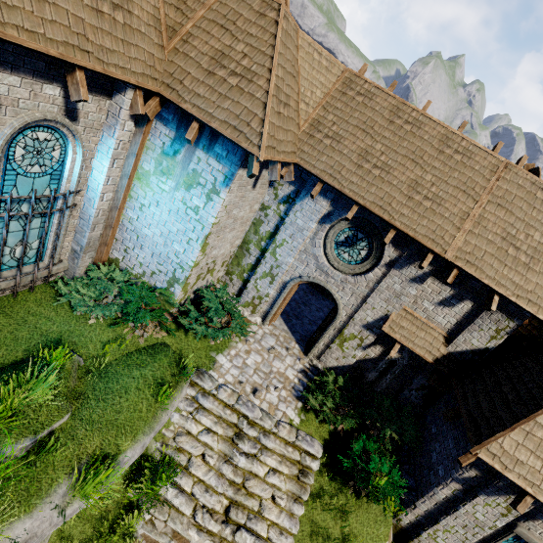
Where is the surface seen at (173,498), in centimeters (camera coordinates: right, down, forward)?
(-238, 554, 785)

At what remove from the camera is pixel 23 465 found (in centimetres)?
569

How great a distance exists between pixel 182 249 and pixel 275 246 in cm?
339

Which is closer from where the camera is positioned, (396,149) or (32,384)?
(32,384)

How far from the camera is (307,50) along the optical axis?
31.2ft

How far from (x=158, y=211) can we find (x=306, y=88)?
5.99m

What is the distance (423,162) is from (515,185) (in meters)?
2.85

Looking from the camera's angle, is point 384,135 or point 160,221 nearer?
point 160,221

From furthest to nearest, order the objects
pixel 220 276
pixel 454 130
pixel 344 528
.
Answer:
pixel 220 276, pixel 454 130, pixel 344 528

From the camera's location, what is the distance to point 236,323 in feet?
34.6

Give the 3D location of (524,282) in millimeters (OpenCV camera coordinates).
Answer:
(7302, 299, 8791)

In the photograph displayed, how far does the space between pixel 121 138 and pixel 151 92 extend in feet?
4.73

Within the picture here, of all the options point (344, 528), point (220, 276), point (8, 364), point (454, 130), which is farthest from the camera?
point (220, 276)

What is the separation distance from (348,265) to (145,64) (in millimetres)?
7948

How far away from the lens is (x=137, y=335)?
9.27 metres

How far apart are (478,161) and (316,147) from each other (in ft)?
16.7

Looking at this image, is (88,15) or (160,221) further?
(160,221)

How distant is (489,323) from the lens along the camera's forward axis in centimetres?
940

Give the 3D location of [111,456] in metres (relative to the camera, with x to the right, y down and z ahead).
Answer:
(-3.28, 3.79, 6.61)

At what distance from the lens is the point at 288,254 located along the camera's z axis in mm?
11063

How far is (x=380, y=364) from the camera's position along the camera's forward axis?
1111 cm

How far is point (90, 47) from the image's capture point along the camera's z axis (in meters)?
5.79

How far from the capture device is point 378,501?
8.89 metres
